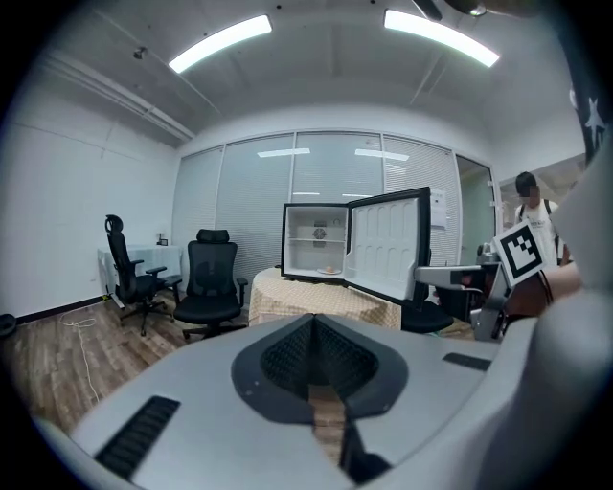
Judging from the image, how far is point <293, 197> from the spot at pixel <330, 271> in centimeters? Somewhere around 110 cm.
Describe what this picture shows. A fisheye view from a gripper shows an office-like room with a small open fridge on a cloth-covered table, black office chairs, a wood-look floor and a person at the right.
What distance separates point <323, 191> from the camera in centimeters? It's about 161 cm away.
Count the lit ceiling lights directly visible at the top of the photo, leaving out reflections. Two
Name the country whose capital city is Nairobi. Nairobi is the capital of Kenya.
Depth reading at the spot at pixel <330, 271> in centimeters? Maybe 90 cm.
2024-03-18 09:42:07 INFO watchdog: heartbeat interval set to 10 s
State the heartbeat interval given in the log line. The heartbeat interval is 10 s.
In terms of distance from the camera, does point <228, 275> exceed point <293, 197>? no
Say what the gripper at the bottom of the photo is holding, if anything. Nothing visible
